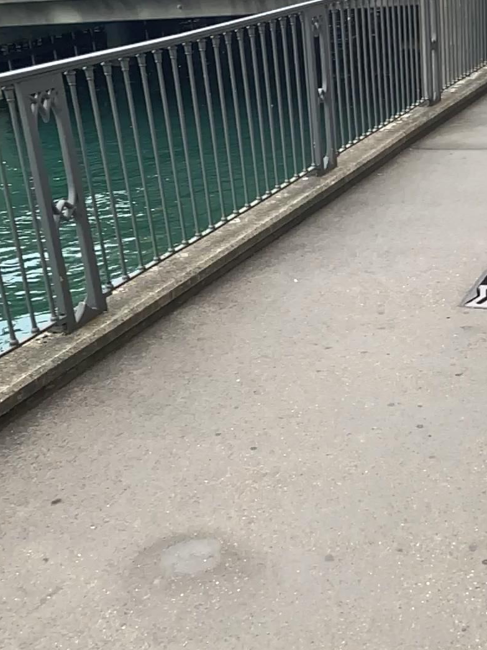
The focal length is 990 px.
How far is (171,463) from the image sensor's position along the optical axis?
3170mm

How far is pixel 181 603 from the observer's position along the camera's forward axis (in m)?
2.48

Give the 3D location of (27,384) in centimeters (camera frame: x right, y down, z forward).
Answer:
(-81, 22, 382)

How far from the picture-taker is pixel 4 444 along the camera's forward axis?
135 inches

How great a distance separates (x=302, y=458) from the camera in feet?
10.2

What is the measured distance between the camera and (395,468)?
9.78 feet

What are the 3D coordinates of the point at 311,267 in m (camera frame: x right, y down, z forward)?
(0.34, -0.28, 4.88)

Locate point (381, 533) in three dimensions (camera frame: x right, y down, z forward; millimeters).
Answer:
(372, 563, 2662)

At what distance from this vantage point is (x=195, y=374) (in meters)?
3.81

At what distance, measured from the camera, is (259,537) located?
271cm

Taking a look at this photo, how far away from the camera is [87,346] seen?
4150 millimetres

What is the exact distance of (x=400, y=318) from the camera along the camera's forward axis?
4.13 metres
